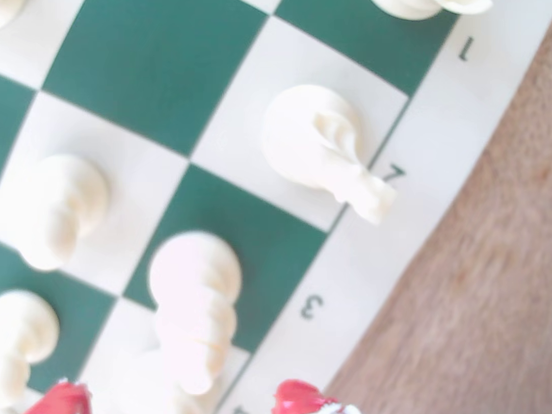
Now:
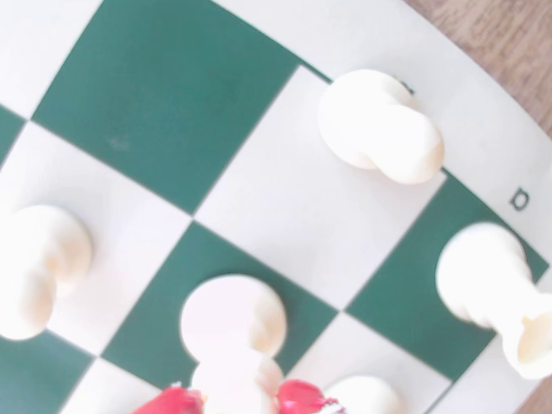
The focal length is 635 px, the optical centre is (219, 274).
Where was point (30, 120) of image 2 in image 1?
out of view
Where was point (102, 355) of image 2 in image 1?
[43, 90]
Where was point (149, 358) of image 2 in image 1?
[87, 85]
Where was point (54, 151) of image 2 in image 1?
out of view
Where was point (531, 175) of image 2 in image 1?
out of view
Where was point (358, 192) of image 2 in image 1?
out of view
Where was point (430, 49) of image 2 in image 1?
out of view
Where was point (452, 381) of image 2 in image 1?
[407, 97]
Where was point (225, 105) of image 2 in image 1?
out of view
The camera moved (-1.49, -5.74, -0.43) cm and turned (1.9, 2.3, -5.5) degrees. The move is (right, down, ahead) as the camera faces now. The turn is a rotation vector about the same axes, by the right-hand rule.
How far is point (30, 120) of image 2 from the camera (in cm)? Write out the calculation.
In image 1: out of view, so can't triangulate
Depth by eye ≈ 11.2 cm
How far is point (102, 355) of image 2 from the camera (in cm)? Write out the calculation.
In image 1: (43, 90)
Lens distortion: too large to triangulate
Depth by eye ≈ 13.3 cm
